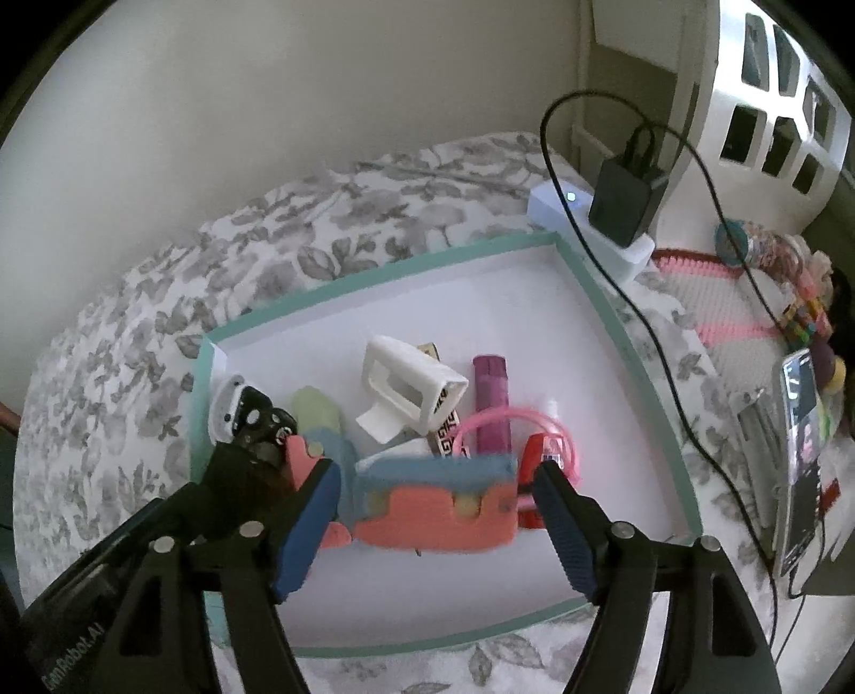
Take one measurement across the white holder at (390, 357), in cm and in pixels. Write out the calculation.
Actual size: about 5.2 cm
Opposite edges: (362, 374), (442, 422)
Apparent size = sqrt((442 - 362)^2 + (422 - 374)^2) = 93 px
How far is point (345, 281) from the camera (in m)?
0.224
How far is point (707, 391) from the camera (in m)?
0.185
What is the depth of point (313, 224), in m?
0.305
